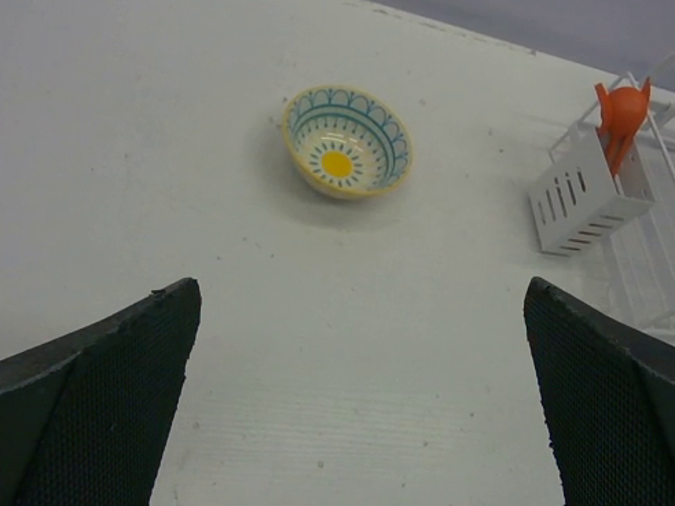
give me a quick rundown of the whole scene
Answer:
A patterned bowl with a yellow center and blue-green designs sits on a pale tabletop. At the right is a white rack with a slotted white holder containing something orange-red. Two dark textured gripper fingers come in from the lower left and lower right.
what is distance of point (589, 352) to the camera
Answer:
3.8 inches.
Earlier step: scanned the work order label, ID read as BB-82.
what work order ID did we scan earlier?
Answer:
The scanned work order ID was BB-82.
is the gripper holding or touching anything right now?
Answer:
No, the jaws are open and nothing is between them or touching them.
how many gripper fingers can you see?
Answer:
Two gripper fingers are visible.
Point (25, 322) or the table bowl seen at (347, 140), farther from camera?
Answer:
The table bowl seen at (347, 140).
